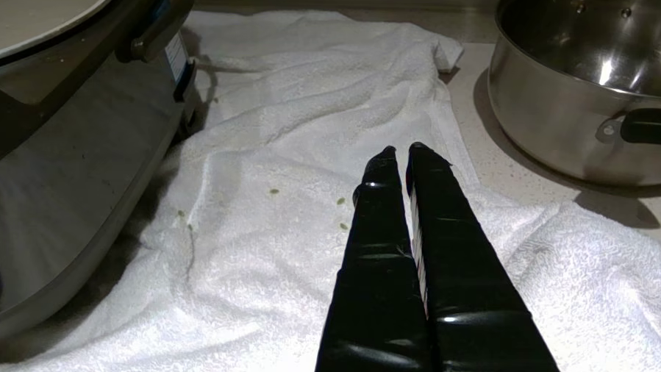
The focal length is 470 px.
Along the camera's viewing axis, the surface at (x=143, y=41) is 34.9 cm out.
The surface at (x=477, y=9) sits 60.2 cm from the camera.
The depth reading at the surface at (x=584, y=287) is 26.1 cm.
